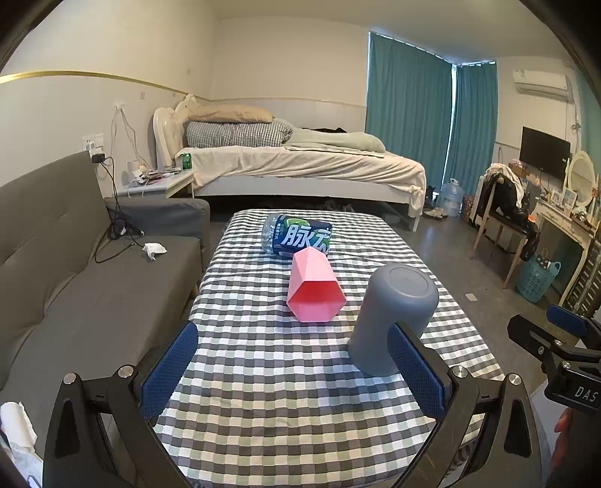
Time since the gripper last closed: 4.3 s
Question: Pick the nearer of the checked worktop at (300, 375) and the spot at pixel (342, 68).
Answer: checked worktop at (300, 375)

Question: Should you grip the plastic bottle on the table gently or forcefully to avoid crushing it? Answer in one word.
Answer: Gently

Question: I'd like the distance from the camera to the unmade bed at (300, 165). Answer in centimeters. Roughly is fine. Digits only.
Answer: 156

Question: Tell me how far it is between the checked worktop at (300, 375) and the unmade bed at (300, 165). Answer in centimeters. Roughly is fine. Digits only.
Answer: 156

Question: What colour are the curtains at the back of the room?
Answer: Teal

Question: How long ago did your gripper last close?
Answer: 4.3 seconds ago

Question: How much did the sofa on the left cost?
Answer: I can't tell the sofa's price from a photo.

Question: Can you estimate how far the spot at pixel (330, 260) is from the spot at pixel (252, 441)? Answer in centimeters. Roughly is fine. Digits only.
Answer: 31

